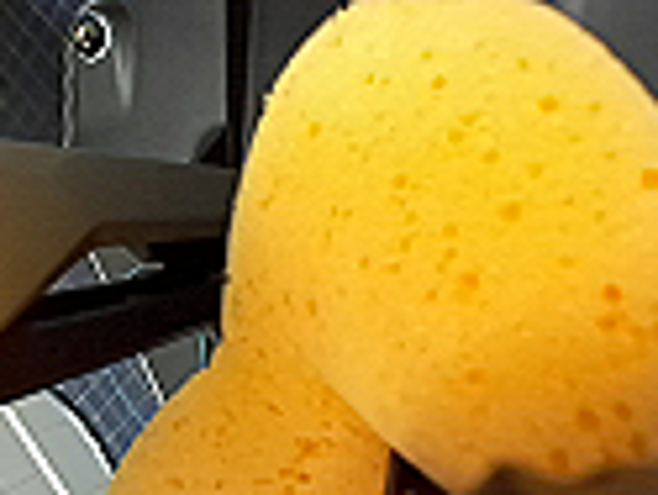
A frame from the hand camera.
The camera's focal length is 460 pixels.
Is it the spot at 39,281 or the spot at 44,102 that's closer to the camera? Format: JSON
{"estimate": "spot at 39,281"}

depth of the spot at 13,244
[inches] Format: JSON
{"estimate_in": 5.4}

What's the depth to the spot at 44,28 (inches)? Format: JSON
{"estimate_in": 38.2}

Need to know the nearer one: the spot at 13,76 or the spot at 18,281. Format: JSON
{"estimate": "spot at 18,281"}

Estimate the camera's range to the spot at 123,44. [inches] Format: JSON
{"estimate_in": 21.2}

